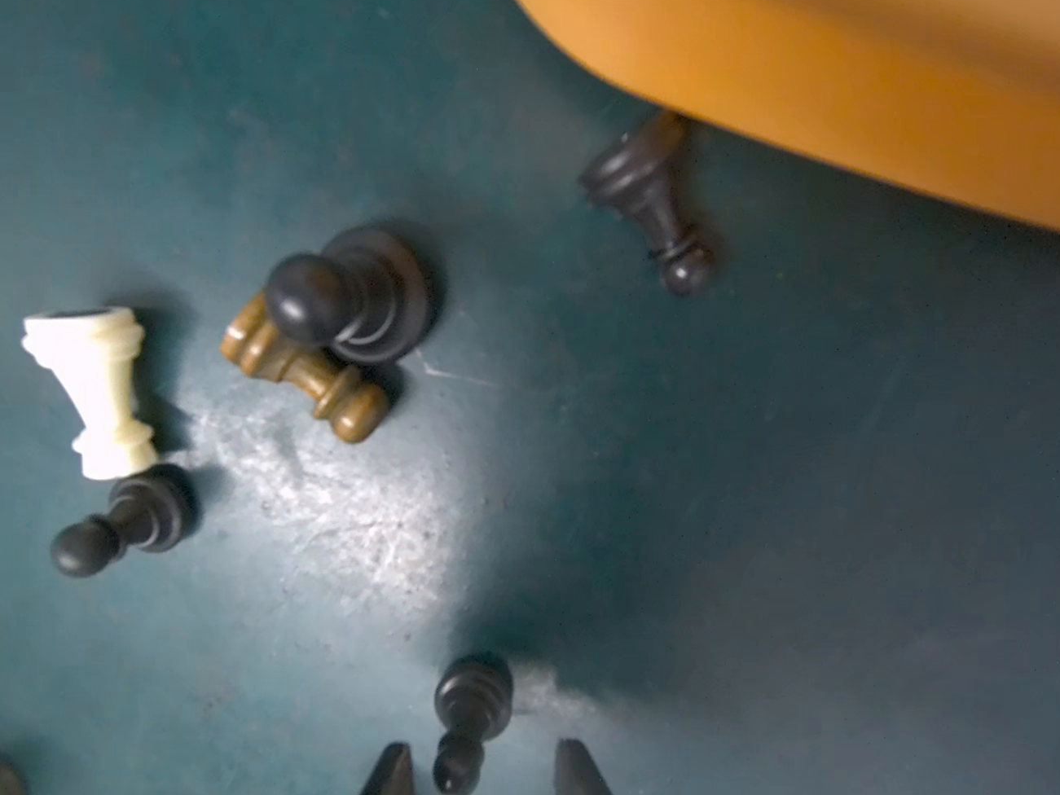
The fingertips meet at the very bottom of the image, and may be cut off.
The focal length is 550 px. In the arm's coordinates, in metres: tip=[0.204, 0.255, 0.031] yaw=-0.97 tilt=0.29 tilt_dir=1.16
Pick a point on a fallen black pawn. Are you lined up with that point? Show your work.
Fallen black pawn: at (470, 714)
Spot straight below the gripper: (470, 765)
Gap right in the image ~ -0.002 m
Gap up in the image ~ 0.003 m
Image right, in the arm's axes = (cos(yaw), sin(yaw)) = (cos(-0.97), sin(-0.97)) = (0.565, -0.825)
Image up, in the arm's axes = (-sin(yaw), cos(yaw)) = (0.825, 0.565)
Move = gap right * image right + gap up * image up = -0.002 * (0.565, -0.825) + 0.003 * (0.825, 0.565) = (0.001, 0.003) m
Target = tip + move = (0.204, 0.255) + (0.001, 0.003) = (0.205, 0.258) m
Length of the move = sqrt(0.001**2 + 0.003**2) = 0.003 m
Lined up (within 0.02 m)? 0.003 < 0.02, so yes
